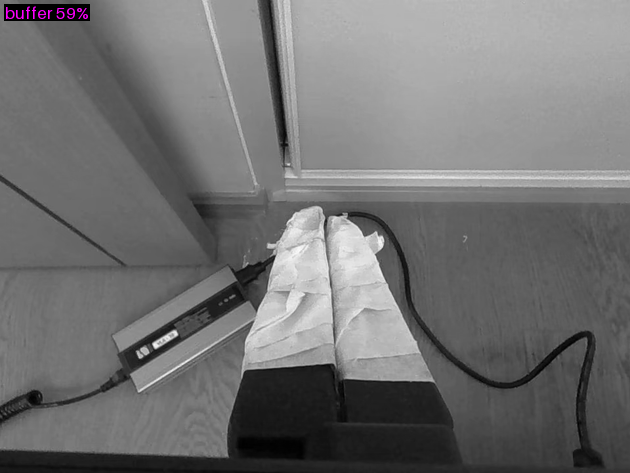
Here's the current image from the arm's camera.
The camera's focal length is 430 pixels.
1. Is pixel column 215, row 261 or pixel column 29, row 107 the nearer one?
Pixel column 29, row 107 is nearer.
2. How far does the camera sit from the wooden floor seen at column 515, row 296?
I'd estimate 0.691 meters.
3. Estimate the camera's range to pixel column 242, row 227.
0.706 meters, roughly.
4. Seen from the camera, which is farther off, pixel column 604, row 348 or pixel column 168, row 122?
Pixel column 604, row 348.
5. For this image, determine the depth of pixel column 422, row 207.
That's 0.740 meters.
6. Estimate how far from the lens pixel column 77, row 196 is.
Roughly 0.423 meters from the viewpoint.
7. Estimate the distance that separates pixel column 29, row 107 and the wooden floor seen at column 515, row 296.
Close to 0.679 meters.
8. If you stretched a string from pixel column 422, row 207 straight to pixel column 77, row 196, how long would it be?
The distance is about 0.530 meters.
